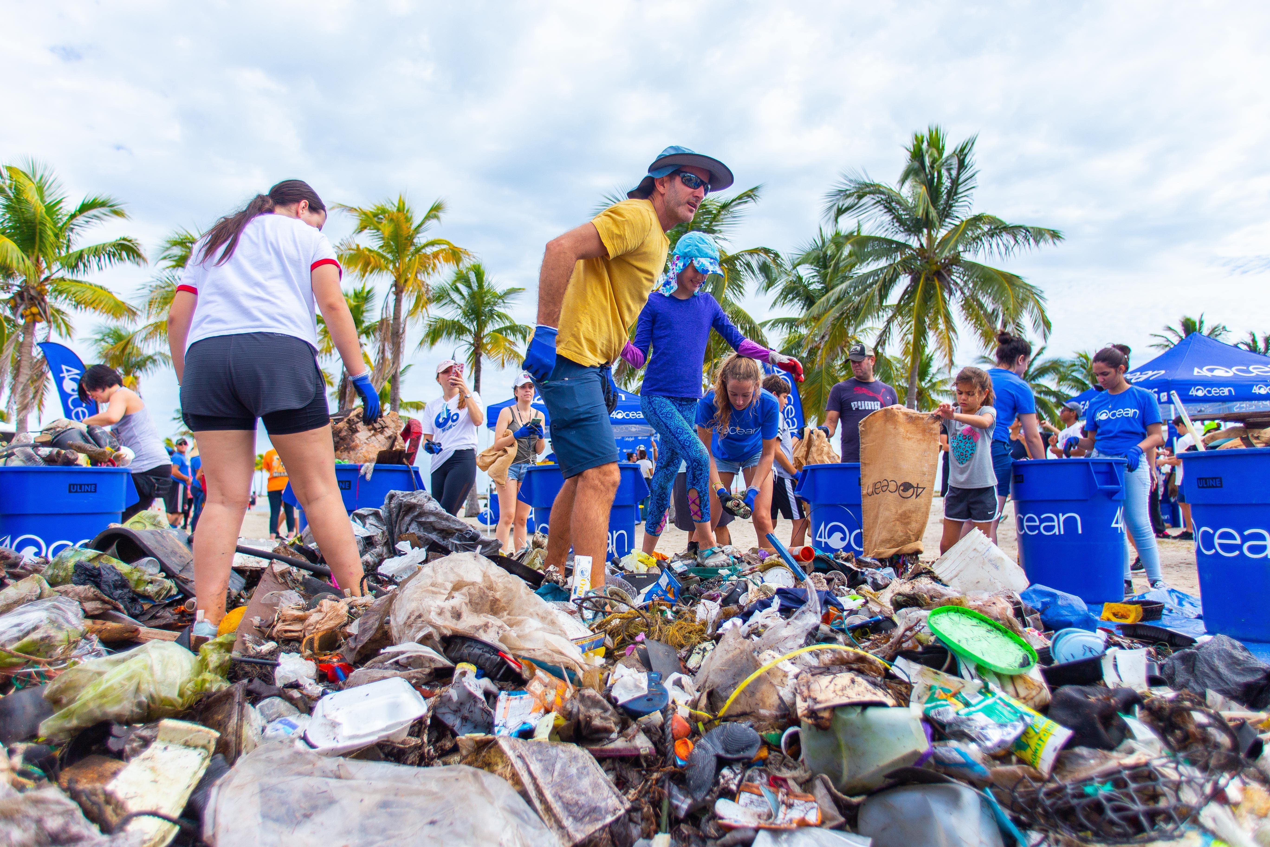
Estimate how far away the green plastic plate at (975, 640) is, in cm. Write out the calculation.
Edge pixels: (929, 614), (1034, 666)
Actual size ≈ 33.6 cm
Size in the image = √((1034 - 929)² + (666 - 614)²) = 117 px
Focal length ≈ 650 px
Depth = focal length · actual size / size in the image = 650 · 33.6 / 117 = 186.7 cm
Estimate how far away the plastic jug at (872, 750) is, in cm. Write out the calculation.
Edge pixels: (801, 749), (929, 749)
Actual size ≈ 26.9 cm
Size in the image = 929 - 801 = 128 px
Depth = focal length · actual size / size in the image = 650 · 26.9 / 128 = 136.6 cm
